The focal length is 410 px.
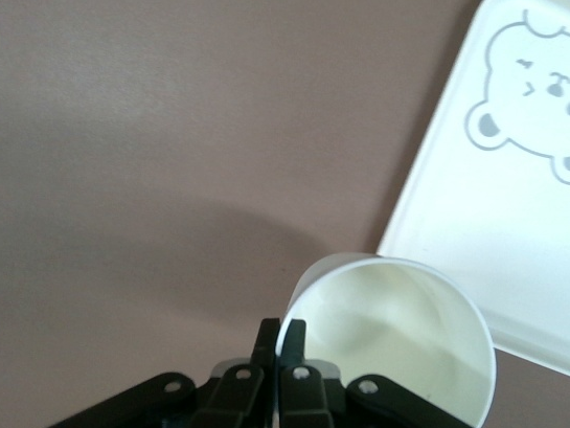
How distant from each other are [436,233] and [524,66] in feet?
0.393

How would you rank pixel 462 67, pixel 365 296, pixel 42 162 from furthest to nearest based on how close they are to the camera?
pixel 42 162
pixel 462 67
pixel 365 296

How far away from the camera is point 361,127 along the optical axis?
0.256 m

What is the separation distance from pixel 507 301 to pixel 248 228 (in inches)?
7.08

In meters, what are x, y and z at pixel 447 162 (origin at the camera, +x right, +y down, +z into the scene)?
(0.104, -0.033, 0.254)

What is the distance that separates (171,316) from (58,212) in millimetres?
99

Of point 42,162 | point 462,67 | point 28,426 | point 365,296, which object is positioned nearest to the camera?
point 365,296

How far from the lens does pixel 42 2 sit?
0.833 feet

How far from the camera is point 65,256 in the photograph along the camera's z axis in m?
0.272

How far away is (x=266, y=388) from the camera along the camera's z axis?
12.6cm

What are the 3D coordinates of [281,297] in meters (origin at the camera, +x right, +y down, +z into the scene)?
(-0.002, 0.055, 0.271)

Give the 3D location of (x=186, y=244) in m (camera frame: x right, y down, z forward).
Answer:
(-0.064, 0.020, 0.268)

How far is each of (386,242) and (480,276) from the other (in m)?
0.070

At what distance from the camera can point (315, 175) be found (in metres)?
0.261

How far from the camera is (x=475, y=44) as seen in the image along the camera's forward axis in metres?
0.244

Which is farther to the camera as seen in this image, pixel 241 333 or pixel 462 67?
pixel 241 333

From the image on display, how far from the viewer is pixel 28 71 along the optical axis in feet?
0.850

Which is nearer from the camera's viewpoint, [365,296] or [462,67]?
[365,296]

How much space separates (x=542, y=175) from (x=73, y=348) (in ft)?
1.083

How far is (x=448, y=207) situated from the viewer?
0.257m

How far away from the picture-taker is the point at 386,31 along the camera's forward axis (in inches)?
9.79

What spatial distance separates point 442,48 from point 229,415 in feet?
0.798
